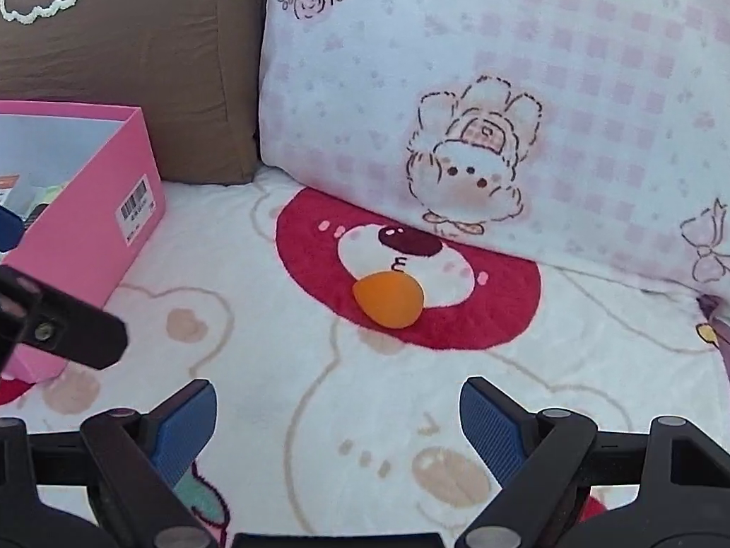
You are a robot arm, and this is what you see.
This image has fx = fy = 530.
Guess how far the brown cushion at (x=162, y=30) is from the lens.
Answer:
39.6 centimetres
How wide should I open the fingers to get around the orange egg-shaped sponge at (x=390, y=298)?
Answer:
4.9 centimetres
